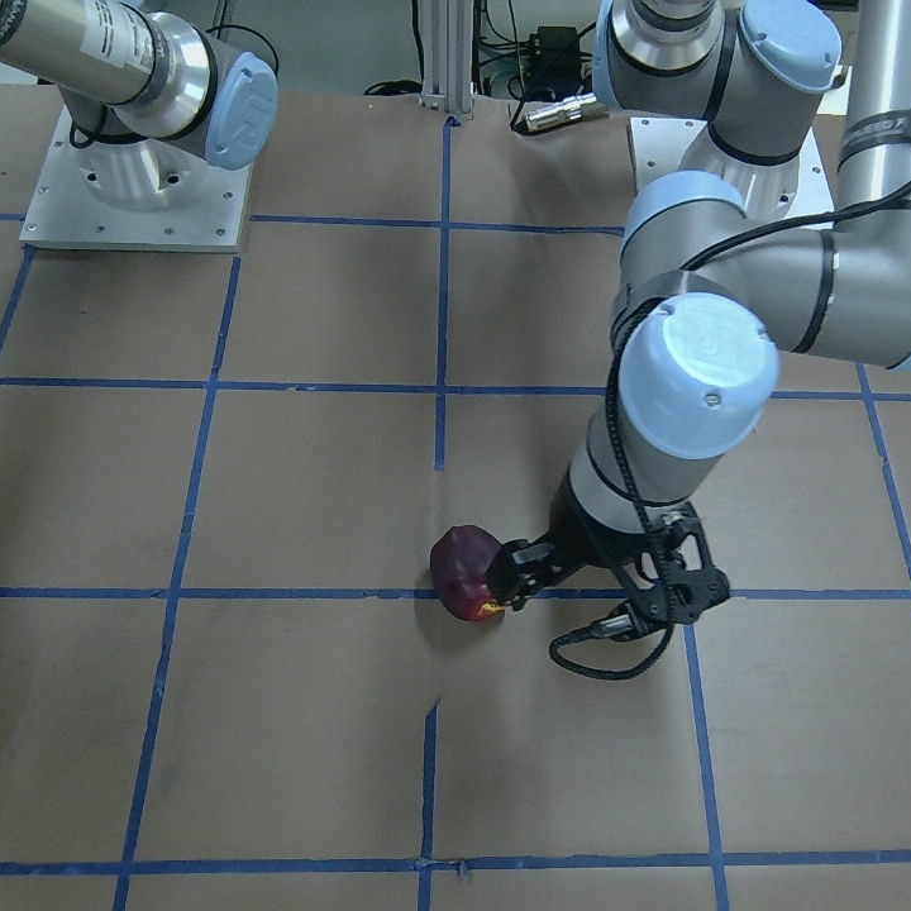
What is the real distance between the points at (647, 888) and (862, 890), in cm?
18.2
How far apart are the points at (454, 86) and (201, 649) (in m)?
0.782
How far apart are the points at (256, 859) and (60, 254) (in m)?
0.725
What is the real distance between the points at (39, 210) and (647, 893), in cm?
99.9
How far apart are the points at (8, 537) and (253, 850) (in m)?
0.395
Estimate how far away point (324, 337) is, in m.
1.000
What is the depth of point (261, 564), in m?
0.859
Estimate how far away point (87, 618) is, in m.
0.827
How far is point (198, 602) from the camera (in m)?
0.836
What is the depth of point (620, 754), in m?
0.784
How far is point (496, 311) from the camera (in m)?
1.030
